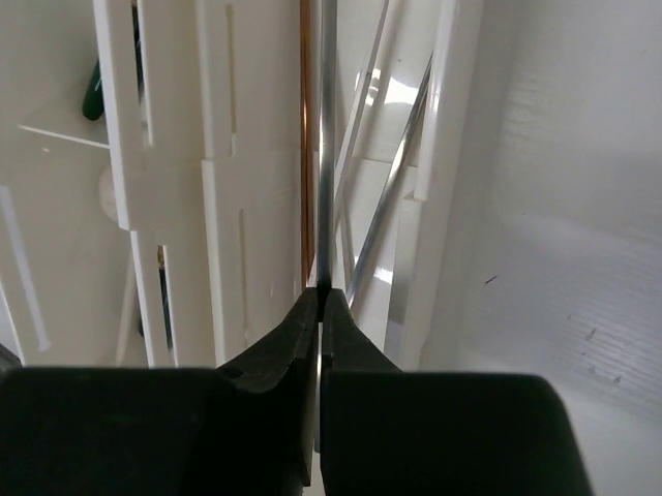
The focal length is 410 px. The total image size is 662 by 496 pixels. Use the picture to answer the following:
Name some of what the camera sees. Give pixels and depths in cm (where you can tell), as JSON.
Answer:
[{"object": "brown wooden chopstick", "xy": [307, 124], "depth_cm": 20.7}, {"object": "silver chopstick", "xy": [328, 155], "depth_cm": 20.0}, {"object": "narrow tray", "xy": [447, 124]}]

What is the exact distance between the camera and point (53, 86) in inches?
9.72

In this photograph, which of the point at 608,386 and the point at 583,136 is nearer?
the point at 583,136

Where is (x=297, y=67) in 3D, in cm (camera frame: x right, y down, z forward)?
(-2.1, -8.6, 19.6)

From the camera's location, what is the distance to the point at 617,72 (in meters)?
0.143

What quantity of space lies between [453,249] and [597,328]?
2.72 inches

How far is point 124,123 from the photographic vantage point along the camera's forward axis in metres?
0.153

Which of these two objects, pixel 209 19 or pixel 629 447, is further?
pixel 629 447

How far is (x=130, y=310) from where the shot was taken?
1.066 ft

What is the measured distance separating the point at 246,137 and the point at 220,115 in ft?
0.056

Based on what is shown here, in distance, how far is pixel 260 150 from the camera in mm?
190

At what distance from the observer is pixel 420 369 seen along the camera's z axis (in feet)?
0.737

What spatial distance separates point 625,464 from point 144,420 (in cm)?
23.0

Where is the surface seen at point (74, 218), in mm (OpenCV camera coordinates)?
(-188, -19, 285)

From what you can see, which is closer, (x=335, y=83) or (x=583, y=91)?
(x=583, y=91)

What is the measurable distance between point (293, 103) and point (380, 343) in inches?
5.33

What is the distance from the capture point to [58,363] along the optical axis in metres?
0.305

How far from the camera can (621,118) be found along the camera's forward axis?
147 millimetres
